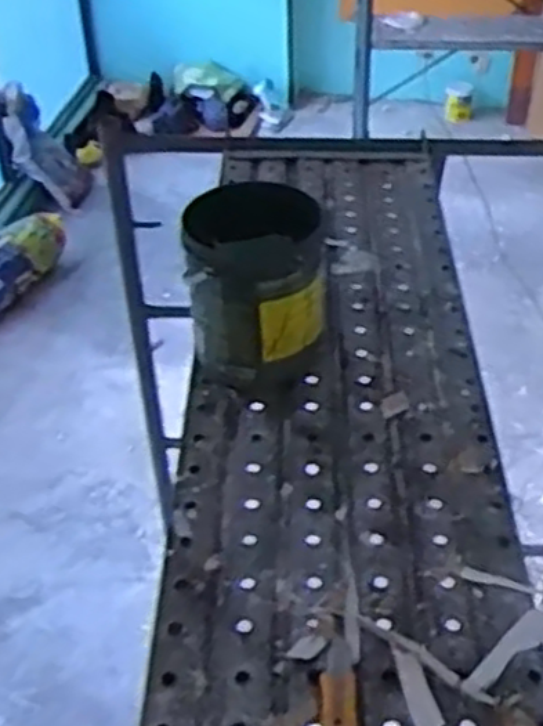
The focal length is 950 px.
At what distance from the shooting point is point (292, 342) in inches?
46.02

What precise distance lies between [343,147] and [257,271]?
0.742 meters

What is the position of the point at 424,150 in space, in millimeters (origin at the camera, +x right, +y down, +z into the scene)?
(282, -391, 1703)

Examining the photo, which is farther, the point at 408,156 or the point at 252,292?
the point at 408,156

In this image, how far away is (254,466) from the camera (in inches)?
42.98

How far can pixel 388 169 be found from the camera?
1.662 meters

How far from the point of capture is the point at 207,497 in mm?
1063

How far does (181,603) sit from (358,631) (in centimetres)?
17.7

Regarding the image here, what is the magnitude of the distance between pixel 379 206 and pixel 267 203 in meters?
0.466

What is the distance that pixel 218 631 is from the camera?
3.068 feet

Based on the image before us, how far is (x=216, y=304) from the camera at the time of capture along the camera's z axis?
1.146 meters

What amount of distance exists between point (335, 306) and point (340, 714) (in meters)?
0.623

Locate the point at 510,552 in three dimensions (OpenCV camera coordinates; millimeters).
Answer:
(251, 197, 988)

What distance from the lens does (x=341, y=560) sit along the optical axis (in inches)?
38.99

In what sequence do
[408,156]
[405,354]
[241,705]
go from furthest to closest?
[408,156], [405,354], [241,705]

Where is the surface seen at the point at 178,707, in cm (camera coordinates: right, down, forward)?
(-8.0, 30.3, 87.1)

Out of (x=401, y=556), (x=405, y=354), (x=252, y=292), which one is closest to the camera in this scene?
(x=401, y=556)

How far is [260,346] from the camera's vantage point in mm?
1151

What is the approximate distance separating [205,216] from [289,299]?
0.458 ft

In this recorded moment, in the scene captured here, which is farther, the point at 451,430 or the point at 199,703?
the point at 451,430

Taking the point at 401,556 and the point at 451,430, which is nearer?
the point at 401,556

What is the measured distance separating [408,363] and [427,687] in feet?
1.522

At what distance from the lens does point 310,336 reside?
46.69 inches
